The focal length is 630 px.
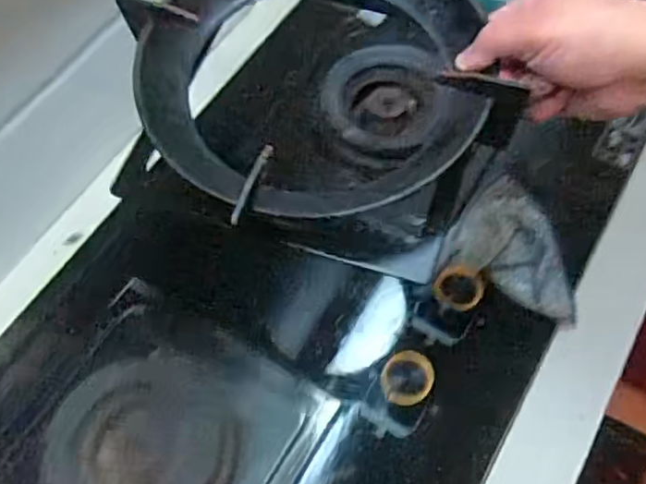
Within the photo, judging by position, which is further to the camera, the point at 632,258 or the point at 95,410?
the point at 632,258

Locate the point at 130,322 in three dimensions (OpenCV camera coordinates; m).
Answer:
(-0.173, 0.075, 0.582)

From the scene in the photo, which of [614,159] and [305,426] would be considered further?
[614,159]

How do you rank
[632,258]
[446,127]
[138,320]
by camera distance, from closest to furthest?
1. [446,127]
2. [138,320]
3. [632,258]

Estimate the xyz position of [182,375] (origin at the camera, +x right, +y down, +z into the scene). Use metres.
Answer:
(-0.121, 0.117, 0.552)

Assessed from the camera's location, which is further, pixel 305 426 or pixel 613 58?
pixel 305 426

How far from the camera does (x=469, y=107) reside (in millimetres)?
405

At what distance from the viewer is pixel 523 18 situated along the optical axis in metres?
0.401

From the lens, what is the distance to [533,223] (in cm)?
61.6

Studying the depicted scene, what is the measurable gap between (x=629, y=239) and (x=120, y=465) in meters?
0.541

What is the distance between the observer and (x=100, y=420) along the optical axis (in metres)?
0.532

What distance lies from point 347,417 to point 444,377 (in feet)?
0.313

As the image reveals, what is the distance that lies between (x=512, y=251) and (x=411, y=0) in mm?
255

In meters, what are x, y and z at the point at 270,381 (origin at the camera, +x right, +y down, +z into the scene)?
(-0.045, 0.124, 0.555)

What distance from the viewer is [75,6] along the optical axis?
2.497 feet

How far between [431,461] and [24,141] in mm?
588

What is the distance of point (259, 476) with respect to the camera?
0.526 meters

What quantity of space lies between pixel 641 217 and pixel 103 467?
57.5 cm

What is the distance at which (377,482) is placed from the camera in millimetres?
531

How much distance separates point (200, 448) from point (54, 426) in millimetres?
124

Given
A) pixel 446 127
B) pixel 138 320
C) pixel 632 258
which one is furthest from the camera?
pixel 632 258

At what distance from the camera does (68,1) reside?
75.7cm

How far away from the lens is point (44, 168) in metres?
0.794
